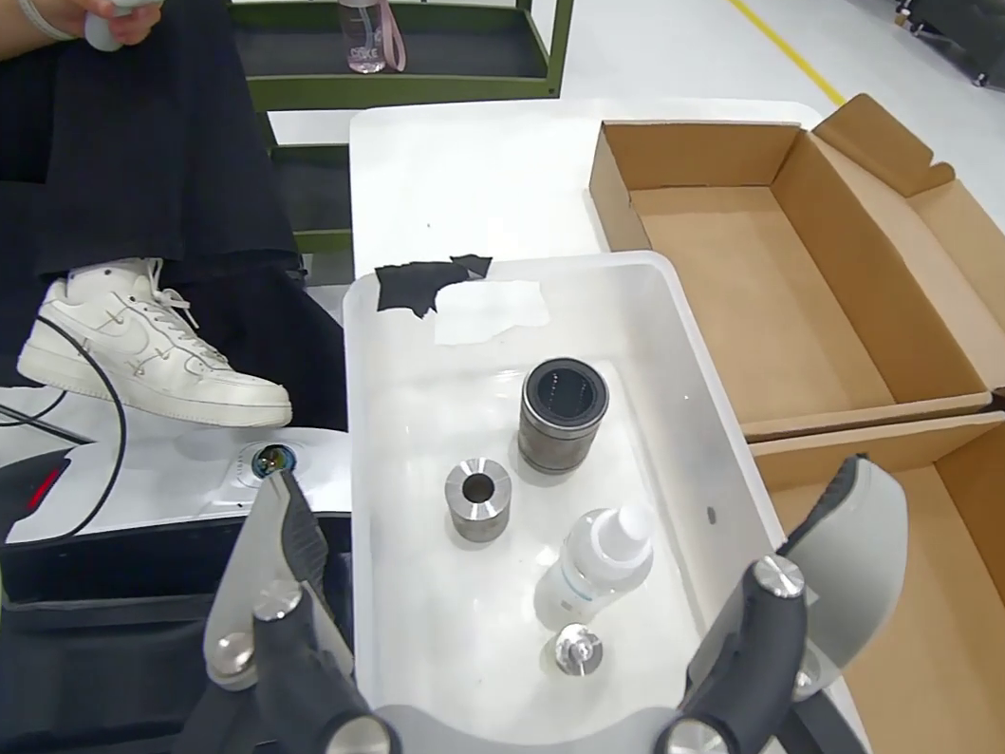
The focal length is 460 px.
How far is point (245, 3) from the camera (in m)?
0.86
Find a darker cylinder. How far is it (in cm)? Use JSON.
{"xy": [566, 396], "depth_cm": 29.5}
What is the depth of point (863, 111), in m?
0.42
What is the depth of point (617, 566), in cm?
18.3
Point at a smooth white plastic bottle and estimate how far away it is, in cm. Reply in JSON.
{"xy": [604, 559], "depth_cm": 18.3}
